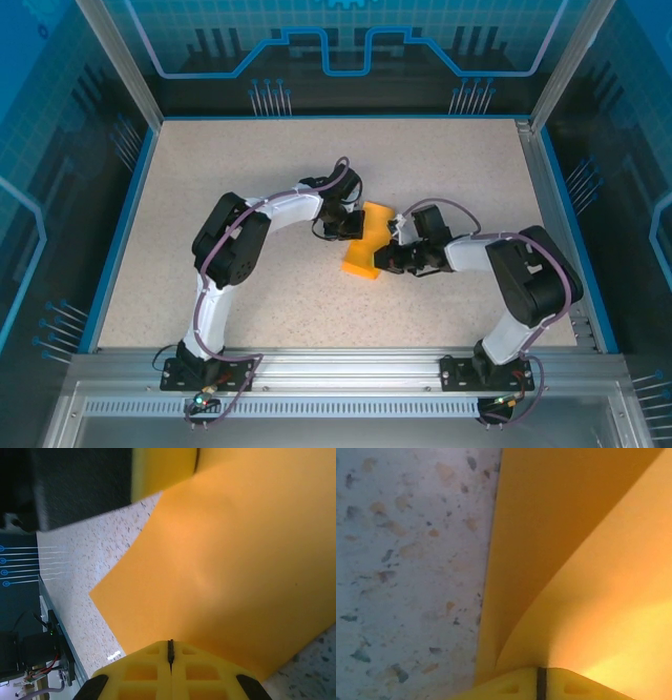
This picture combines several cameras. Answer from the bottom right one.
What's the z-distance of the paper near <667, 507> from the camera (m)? 0.088 metres
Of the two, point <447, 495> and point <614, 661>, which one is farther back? Point <614, 661>
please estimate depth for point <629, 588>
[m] 0.094 metres
